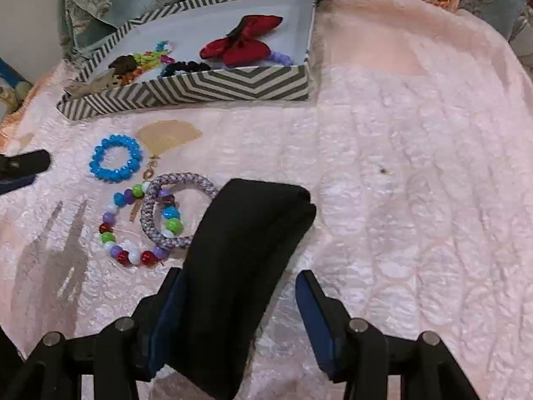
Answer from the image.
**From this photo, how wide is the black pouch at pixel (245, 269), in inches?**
About 1.7 inches, judging by the image.

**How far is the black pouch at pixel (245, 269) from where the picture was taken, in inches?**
I'd estimate 4.3 inches.

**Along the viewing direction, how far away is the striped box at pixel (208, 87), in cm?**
Maybe 20.2 centimeters.

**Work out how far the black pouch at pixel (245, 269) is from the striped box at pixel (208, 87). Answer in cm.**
Close to 16.3 centimeters.

